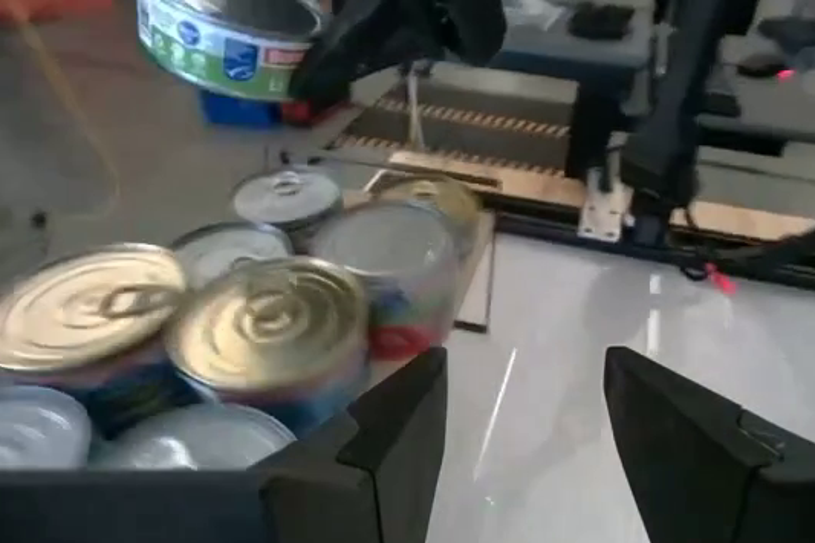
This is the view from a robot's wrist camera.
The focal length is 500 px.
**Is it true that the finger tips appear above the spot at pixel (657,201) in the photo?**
no

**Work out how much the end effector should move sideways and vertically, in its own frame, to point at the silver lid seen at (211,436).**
11.2 cm to the left, 6.3 cm down

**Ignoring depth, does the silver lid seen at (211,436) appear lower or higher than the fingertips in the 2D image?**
lower

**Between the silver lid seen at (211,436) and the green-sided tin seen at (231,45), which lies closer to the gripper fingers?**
the silver lid

